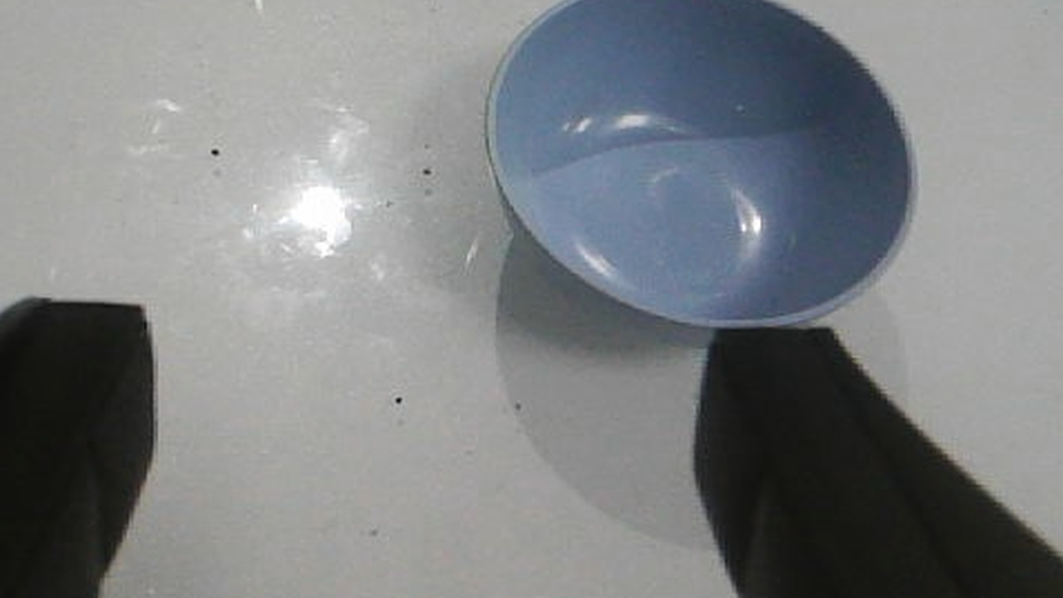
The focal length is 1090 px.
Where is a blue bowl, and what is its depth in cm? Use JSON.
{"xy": [692, 147], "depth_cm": 40.2}
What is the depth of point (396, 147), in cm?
40.4
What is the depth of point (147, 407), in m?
0.109
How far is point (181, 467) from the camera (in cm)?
33.2
